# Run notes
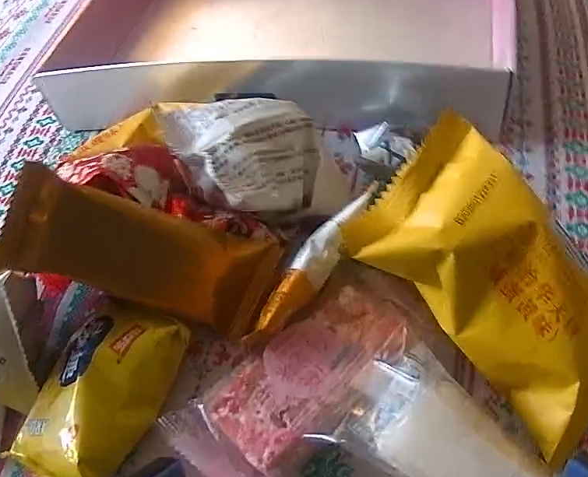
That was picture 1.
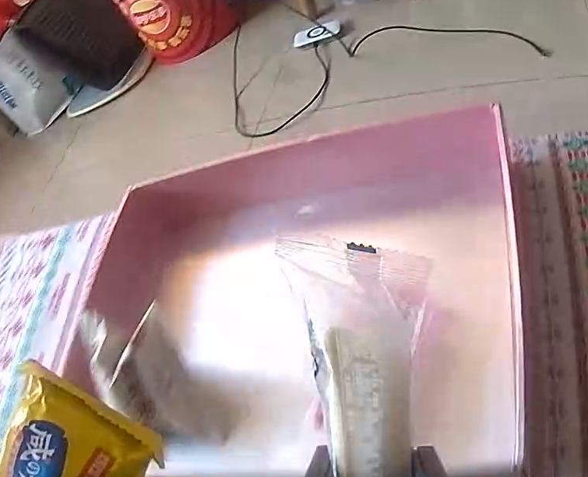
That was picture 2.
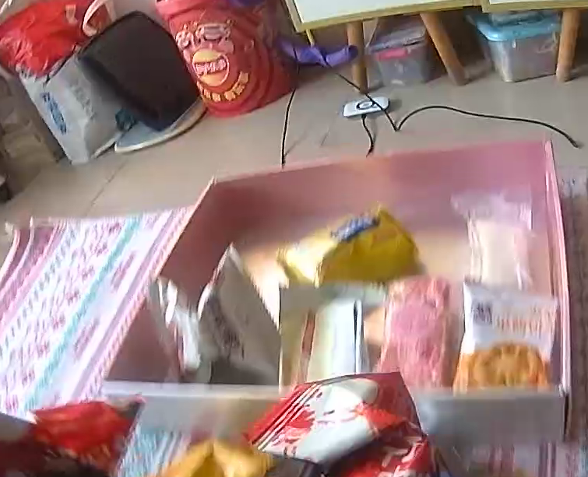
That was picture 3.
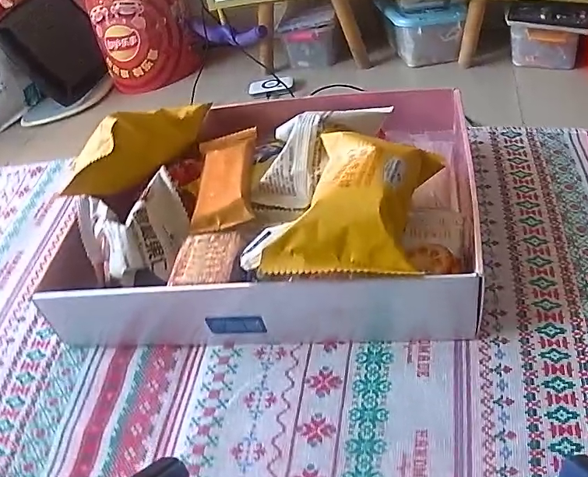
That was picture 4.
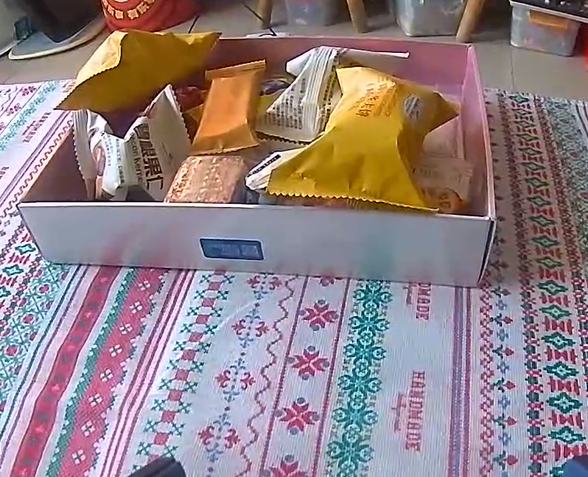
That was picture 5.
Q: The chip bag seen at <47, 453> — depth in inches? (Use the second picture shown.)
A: 6.3 inches
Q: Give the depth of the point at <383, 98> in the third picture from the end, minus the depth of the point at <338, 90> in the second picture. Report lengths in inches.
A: 9.1 inches
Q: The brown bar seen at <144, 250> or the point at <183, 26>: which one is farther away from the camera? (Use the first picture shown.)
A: the point at <183, 26>
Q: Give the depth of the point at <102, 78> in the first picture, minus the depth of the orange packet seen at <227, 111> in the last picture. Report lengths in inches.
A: -2.2 inches
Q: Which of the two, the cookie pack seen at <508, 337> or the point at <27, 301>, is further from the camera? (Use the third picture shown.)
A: the point at <27, 301>
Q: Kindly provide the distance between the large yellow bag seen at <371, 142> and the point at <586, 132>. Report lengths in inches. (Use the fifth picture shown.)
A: 8.7 inches
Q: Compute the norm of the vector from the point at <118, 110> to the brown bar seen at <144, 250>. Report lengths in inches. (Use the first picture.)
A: 5.5 inches
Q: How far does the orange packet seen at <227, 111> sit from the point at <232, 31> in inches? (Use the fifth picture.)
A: 40.1 inches
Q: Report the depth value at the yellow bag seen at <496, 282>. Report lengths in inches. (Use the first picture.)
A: 6.8 inches
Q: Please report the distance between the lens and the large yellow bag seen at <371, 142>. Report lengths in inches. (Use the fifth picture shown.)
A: 10.1 inches
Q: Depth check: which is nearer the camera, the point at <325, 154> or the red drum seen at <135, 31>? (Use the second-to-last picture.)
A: the point at <325, 154>
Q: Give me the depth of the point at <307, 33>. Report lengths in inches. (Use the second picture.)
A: 45.2 inches
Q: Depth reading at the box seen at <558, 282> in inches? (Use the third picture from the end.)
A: 10.8 inches
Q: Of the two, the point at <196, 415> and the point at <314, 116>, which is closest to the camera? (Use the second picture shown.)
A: the point at <196, 415>
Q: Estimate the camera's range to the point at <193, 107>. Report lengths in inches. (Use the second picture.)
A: 46.7 inches
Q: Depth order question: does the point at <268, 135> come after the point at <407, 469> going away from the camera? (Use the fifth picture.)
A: yes
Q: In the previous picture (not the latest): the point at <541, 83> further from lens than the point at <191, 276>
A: yes
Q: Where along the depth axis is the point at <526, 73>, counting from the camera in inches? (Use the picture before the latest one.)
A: 45.6 inches
